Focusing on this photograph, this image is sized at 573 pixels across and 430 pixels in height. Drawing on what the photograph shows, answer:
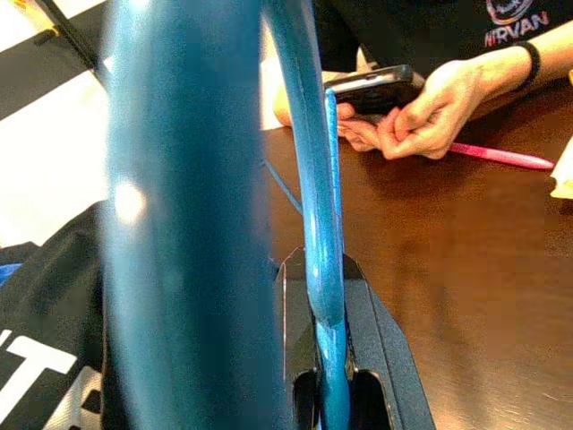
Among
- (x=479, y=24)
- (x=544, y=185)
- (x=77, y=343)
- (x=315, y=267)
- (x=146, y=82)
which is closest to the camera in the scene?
(x=146, y=82)

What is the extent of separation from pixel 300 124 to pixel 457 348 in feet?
0.664

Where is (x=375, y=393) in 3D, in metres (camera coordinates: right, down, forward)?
(0.016, 0.032, 0.064)

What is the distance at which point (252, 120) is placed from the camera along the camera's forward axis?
0.134 feet

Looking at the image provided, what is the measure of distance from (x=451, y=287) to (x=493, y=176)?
4.66 inches

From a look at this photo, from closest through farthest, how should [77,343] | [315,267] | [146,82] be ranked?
[146,82] < [315,267] < [77,343]

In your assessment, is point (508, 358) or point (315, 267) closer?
point (315, 267)

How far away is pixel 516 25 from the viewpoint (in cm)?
47.5

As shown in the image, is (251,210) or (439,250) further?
(439,250)

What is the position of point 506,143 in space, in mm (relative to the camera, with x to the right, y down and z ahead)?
(202, -60, 327)

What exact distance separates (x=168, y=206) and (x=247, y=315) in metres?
0.016

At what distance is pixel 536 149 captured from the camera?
30.4 cm

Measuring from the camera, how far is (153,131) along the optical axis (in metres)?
0.036

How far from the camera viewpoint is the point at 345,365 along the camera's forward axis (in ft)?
0.222

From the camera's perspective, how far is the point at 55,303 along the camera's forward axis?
0.653ft

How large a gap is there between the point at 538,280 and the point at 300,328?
211 mm

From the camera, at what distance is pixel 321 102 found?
0.208 ft

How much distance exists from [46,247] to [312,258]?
0.781ft

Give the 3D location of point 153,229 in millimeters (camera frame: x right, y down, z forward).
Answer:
(-13, 2, 38)

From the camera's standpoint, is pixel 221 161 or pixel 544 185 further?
pixel 544 185

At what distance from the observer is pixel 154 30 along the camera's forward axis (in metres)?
0.036

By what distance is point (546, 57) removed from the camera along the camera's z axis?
0.322 meters

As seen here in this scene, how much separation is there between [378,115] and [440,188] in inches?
3.60
